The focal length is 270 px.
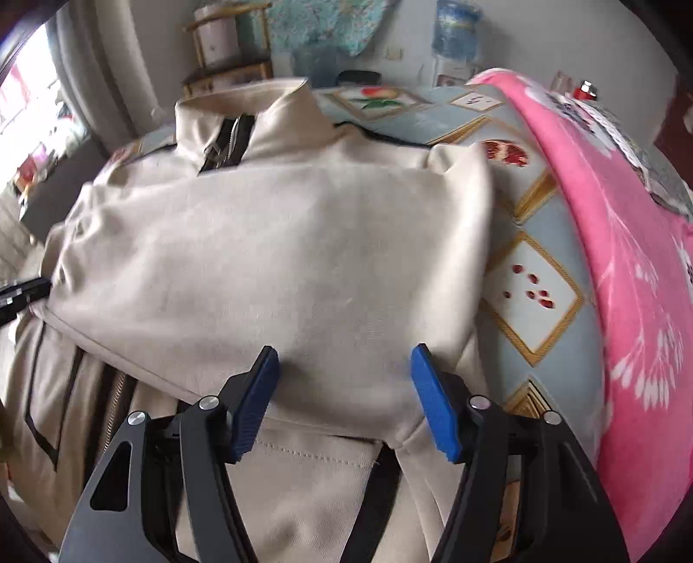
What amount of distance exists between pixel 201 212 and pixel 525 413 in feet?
0.82

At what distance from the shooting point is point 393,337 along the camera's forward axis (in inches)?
5.01

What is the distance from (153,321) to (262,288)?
0.08 m

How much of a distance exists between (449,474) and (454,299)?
0.285 feet

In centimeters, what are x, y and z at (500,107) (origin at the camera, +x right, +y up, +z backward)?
(20.8, 23.8, -24.8)

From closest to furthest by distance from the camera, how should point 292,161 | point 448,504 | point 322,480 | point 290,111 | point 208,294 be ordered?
point 448,504 < point 322,480 < point 208,294 < point 290,111 < point 292,161

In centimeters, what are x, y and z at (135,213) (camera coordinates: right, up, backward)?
(-19.5, 6.9, -18.9)

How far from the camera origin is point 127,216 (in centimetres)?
18.8

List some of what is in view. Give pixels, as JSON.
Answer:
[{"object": "pink blanket", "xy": [627, 259]}]

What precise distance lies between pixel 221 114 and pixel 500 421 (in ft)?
1.10

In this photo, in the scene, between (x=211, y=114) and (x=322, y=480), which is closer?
(x=322, y=480)

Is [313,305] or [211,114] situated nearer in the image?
[313,305]

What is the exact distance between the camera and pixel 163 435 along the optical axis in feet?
0.20

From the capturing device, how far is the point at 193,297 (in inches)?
5.66

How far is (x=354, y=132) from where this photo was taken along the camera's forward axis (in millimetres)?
239

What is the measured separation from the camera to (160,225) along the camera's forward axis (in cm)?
18.0

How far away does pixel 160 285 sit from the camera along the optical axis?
15.2 centimetres

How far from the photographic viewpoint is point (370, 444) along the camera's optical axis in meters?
0.11
